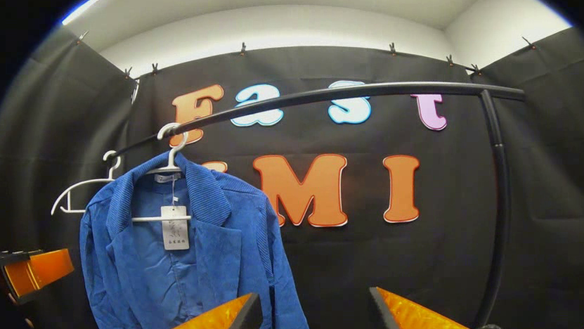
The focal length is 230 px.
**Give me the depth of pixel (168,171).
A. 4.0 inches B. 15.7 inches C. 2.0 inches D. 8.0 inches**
B

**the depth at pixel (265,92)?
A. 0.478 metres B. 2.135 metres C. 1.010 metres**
C

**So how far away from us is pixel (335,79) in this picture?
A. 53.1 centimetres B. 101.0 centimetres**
B

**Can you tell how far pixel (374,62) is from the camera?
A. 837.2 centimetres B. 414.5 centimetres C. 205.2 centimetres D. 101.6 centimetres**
D

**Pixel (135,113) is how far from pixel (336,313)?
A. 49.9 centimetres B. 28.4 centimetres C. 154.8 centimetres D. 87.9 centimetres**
C

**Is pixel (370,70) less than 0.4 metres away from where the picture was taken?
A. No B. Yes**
A

